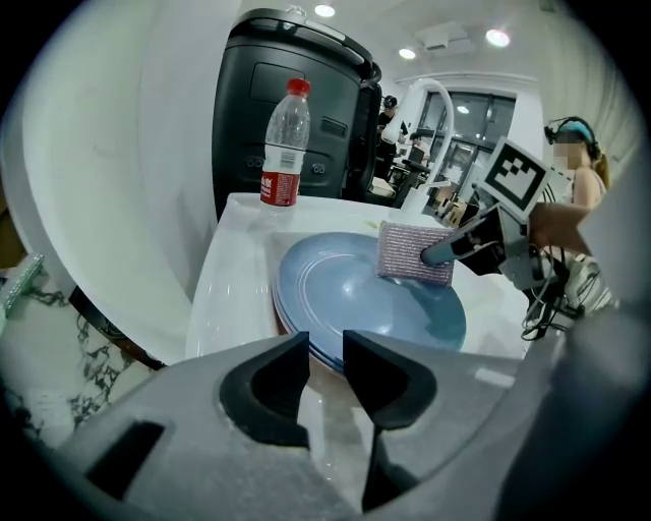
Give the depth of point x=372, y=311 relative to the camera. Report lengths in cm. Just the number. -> 16.3
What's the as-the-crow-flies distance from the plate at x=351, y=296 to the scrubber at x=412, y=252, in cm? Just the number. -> 12.2
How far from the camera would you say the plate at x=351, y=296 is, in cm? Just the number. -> 17.3
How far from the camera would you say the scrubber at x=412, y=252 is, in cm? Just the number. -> 21.4
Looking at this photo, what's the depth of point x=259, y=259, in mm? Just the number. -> 182
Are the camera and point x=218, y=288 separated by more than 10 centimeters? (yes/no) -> Yes.
